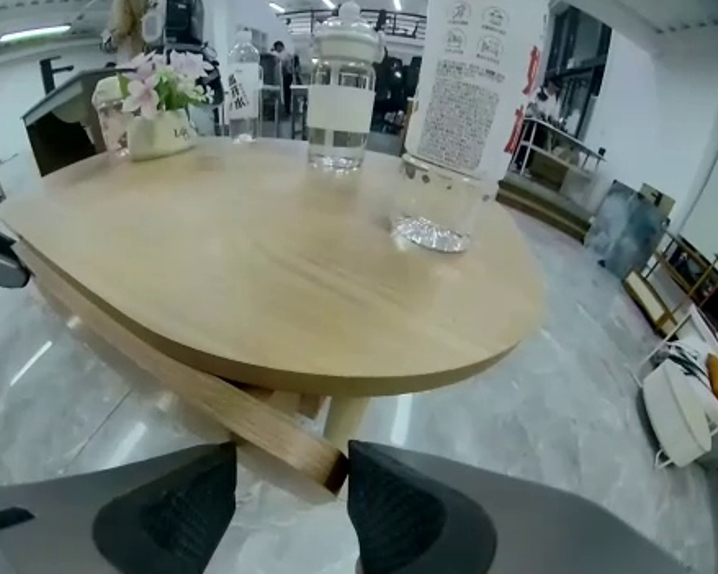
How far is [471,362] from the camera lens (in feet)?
0.312

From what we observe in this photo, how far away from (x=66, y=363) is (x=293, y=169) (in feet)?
2.612

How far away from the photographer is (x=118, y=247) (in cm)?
10.6

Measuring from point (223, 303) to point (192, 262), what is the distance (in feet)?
0.130

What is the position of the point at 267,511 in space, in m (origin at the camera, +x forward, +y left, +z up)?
(0.307, 0.140, -0.394)

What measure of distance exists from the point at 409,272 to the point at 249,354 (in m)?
0.094

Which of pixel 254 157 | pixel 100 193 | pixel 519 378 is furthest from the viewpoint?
pixel 519 378

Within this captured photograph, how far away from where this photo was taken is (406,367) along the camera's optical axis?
0.086 metres

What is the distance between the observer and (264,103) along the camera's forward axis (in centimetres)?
292.8

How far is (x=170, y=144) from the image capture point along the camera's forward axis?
31.7cm

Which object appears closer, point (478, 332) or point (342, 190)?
point (478, 332)

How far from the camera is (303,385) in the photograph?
0.078 m

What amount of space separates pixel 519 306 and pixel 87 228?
0.303 meters

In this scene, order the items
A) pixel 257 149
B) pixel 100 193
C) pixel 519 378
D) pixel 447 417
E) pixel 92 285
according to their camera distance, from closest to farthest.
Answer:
pixel 92 285
pixel 100 193
pixel 257 149
pixel 447 417
pixel 519 378

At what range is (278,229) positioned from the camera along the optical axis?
0.486 feet

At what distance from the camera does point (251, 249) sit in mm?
125

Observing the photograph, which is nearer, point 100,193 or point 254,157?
point 100,193

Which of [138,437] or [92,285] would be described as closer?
[92,285]

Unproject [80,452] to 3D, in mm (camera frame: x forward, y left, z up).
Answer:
(232, 566, -336)

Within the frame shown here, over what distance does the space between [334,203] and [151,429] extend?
56.0 centimetres

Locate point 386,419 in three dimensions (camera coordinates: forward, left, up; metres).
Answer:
(0.518, -0.074, -0.294)

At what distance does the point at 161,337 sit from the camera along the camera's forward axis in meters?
0.071

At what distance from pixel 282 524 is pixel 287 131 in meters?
4.077
